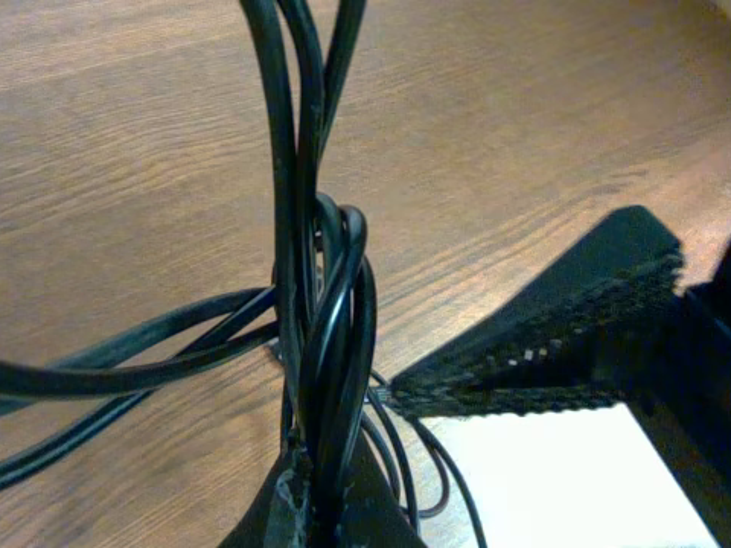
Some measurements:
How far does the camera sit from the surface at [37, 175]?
Looks like 30.4 centimetres.
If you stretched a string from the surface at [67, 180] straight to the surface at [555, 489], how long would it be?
Just about 39.3 centimetres.
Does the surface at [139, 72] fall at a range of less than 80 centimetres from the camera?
yes
